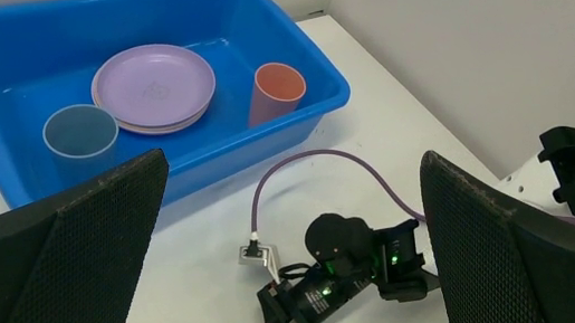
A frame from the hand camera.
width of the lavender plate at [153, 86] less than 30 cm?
Yes
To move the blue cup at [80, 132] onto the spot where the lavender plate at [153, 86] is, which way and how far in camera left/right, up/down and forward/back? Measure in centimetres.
right: 3.2 / up: 7.2 / forward: 19.2
